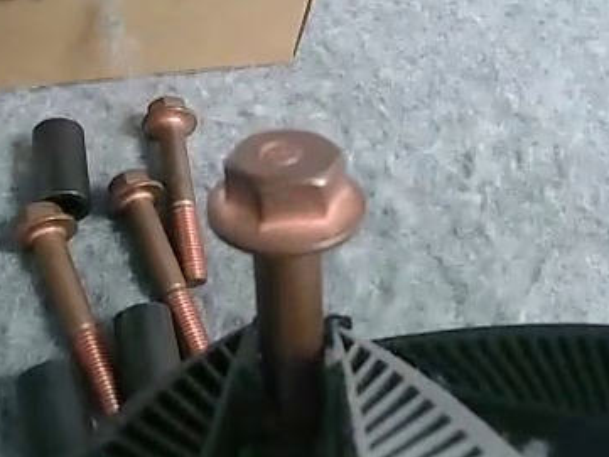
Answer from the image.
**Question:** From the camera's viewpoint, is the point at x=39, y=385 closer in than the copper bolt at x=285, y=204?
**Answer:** No

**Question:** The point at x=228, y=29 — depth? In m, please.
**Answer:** 0.306 m

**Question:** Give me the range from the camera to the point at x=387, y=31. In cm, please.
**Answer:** 36.6 cm

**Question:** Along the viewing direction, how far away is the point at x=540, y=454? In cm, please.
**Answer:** 13.0 cm

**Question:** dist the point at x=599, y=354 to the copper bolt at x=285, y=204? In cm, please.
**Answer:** 6.6 cm

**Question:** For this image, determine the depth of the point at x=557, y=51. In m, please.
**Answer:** 0.388 m

